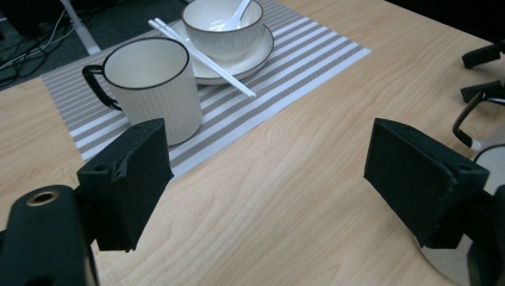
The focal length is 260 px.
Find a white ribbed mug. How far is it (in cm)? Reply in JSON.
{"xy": [156, 89], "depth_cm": 24.2}
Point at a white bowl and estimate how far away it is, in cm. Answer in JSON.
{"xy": [220, 20], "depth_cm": 40.3}
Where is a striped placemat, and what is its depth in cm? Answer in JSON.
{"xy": [310, 54], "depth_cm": 42.2}
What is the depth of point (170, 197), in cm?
27.7
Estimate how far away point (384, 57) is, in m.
0.413
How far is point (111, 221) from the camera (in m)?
0.070
